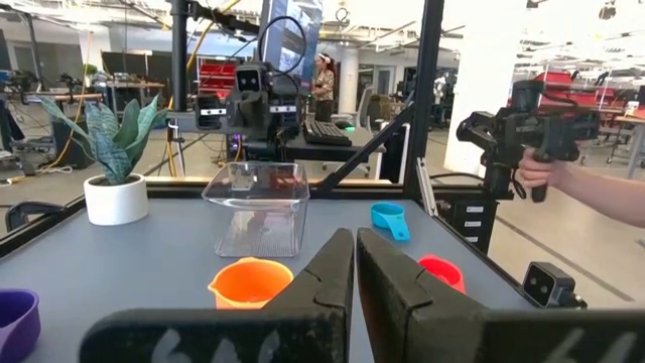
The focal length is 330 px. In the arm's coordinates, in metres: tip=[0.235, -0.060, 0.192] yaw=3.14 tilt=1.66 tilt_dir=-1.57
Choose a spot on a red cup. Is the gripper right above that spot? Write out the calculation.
Red cup: at (450, 271)
Going straight down, the gripper lands: below the picture
Gap right in the picture ≈ 0.172 m
Gap up in the picture ≈ 0.297 m
Picture right, in the arm's axes = (cos(yaw), sin(yaw)) = (cos(3.14), sin(3.14)) = (-1.000, 0.002)
Picture up, in the arm's axes = (-sin(yaw), cos(yaw)) = (-0.002, -1.000)
Move = gap right × picture right + gap up × picture up = 0.172 × (-1.000, 0.002) + 0.297 × (-0.002, -1.000) = (-0.173, -0.297) m
Target = tip + move = (0.235, -0.060) + (-0.173, -0.297) = (0.062, -0.357) m
Length of the move = √((-0.173)² + (-0.297)²) = 0.344 m
Lined up (within 0.02 m)? 0.344 ≥ 0.02, so no
